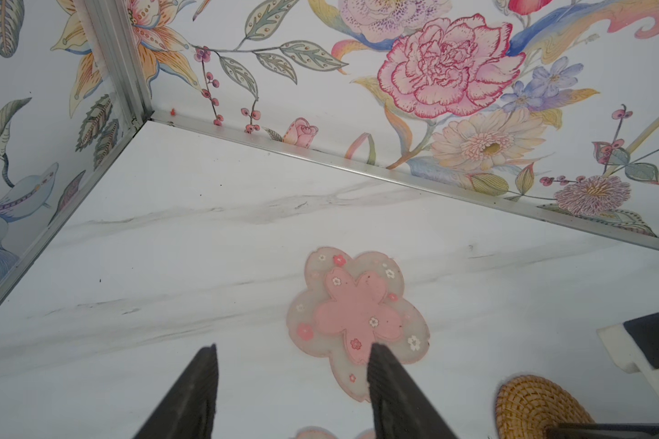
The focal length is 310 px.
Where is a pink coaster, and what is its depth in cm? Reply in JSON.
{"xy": [351, 312], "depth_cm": 33.7}
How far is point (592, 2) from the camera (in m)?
0.306
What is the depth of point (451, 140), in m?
0.447
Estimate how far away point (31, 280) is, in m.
0.318
